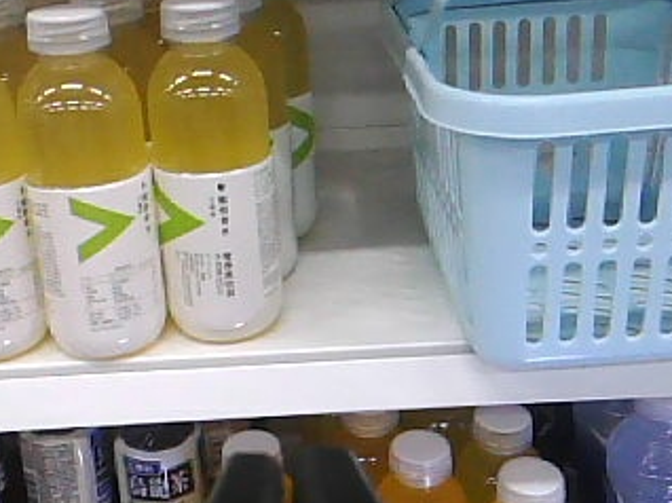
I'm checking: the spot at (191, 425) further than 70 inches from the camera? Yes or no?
No.

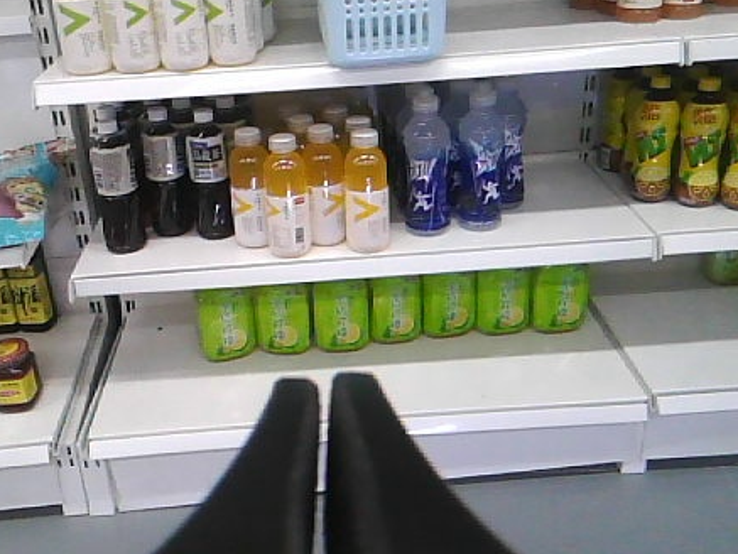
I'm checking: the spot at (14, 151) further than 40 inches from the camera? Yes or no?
Yes.

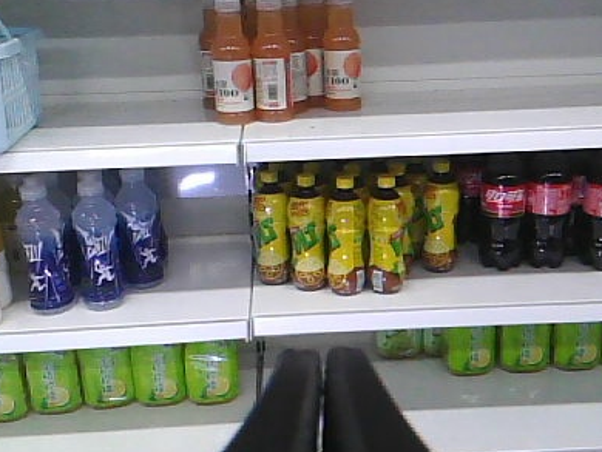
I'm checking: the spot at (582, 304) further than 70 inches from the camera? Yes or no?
No.

